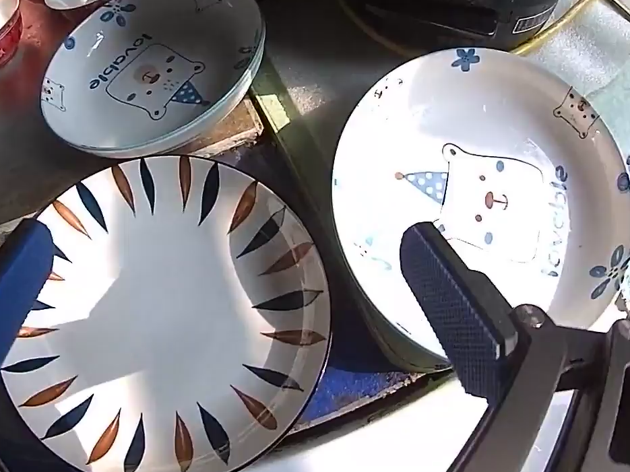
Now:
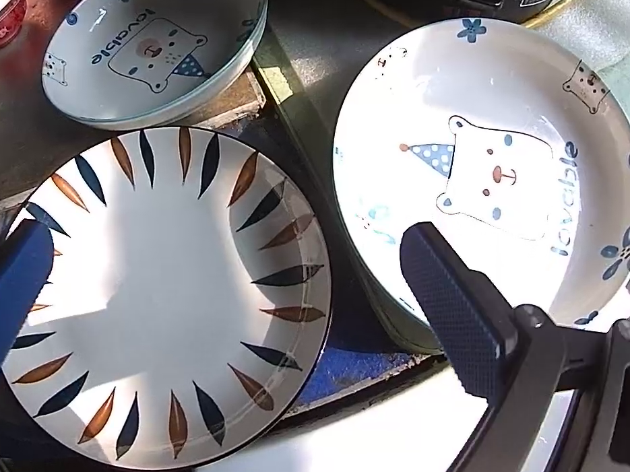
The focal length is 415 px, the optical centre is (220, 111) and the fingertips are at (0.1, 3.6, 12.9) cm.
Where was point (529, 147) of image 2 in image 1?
[521, 172]
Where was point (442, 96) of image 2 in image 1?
[436, 125]
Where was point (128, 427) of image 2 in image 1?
[134, 448]
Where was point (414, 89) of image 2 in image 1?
[409, 118]
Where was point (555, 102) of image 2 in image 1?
[546, 127]
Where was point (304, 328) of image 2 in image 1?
[305, 351]
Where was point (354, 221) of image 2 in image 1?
[352, 249]
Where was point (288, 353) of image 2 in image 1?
[289, 375]
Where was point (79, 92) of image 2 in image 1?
[77, 118]
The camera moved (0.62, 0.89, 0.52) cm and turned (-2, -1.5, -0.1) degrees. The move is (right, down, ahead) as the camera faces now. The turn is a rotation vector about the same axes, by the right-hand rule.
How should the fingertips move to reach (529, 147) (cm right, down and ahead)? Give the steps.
Match in image 1: (521, 172)
Lens distortion: too large to triangulate
Depth by eye ≈ 18.7 cm
Right of the camera ≈ 17.6 cm
Down from the camera ≈ 2.1 cm
From the fingertips = (right, down, depth) - fingertips = (17.6, 2.1, 18.7) - (0.1, 3.6, 12.9) = (17.5, -1.5, 5.8) cm
If I closed now, would that point be between the fingertips? no
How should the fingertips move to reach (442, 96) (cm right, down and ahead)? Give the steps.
Match in image 1: (436, 125)
Lens distortion: too large to triangulate
Depth by eye ≈ 21.6 cm
Right of the camera ≈ 12.9 cm
Down from the camera ≈ -0.9 cm
From the fingertips = (right, down, depth) - fingertips = (12.9, -0.9, 21.6) - (0.1, 3.6, 12.9) = (12.8, -4.5, 8.7) cm
If I closed now, would that point be between the fingertips? no
